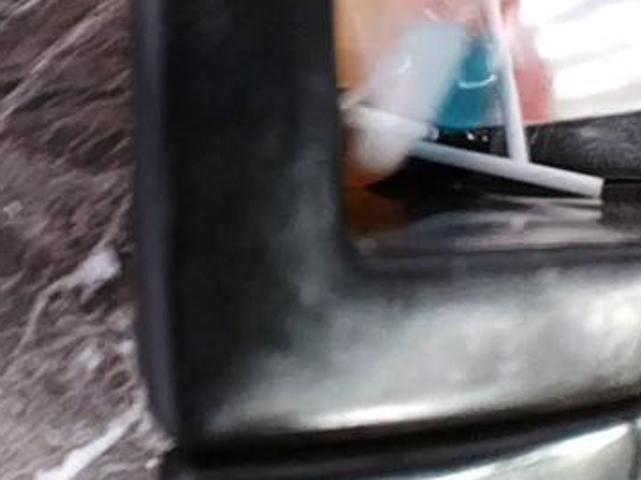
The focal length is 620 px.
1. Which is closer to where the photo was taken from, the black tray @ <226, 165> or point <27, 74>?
The black tray @ <226, 165>
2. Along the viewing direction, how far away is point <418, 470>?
Around 0.049 metres
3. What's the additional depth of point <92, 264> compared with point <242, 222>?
Around 0.071 metres
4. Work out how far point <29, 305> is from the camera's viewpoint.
Around 0.113 metres
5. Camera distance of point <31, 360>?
Around 0.116 metres
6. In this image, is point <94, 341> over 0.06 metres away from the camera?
Yes
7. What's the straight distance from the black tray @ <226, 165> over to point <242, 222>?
Around 0.004 metres
